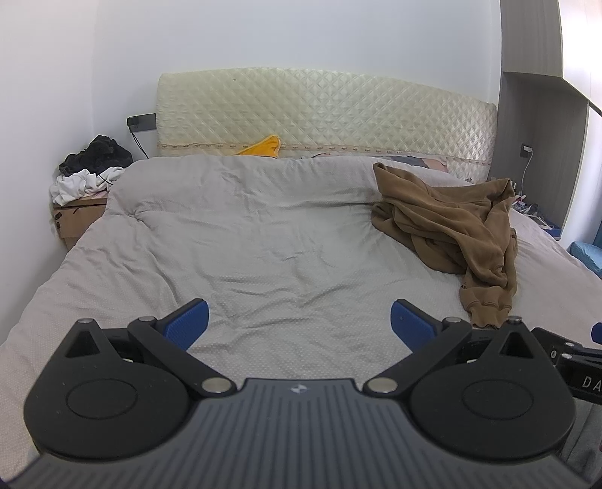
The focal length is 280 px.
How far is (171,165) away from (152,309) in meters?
0.754

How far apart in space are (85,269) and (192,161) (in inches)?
25.99

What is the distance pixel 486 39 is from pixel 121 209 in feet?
7.588

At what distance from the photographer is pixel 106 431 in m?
0.038

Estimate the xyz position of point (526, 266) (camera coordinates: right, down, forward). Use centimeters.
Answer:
(72.9, 8.5, 73.7)

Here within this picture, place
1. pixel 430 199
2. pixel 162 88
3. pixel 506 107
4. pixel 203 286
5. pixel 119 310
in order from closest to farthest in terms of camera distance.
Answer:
pixel 119 310, pixel 203 286, pixel 430 199, pixel 162 88, pixel 506 107

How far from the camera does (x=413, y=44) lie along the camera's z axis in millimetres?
1285

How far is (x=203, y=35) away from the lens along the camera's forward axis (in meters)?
1.129

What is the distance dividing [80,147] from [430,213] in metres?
1.711

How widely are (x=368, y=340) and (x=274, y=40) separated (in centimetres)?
145.0

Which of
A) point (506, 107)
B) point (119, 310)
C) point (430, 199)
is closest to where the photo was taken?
point (119, 310)

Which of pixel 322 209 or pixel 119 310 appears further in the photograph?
pixel 322 209

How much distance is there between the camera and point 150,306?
1.594 feet

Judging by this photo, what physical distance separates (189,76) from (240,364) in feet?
4.246

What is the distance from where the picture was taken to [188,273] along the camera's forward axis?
612mm

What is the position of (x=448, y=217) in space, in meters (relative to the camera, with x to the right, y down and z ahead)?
(0.427, -0.072, 0.782)

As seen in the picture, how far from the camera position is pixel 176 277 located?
0.582 metres

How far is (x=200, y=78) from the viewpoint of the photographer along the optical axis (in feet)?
3.727

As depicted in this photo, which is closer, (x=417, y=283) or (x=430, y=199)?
(x=417, y=283)

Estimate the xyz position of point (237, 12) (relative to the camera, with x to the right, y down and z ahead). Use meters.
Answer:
(-0.366, -1.207, 1.101)

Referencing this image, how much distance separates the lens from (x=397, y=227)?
2.919 ft

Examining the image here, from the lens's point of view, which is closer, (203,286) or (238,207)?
(203,286)

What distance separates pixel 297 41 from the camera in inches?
48.39
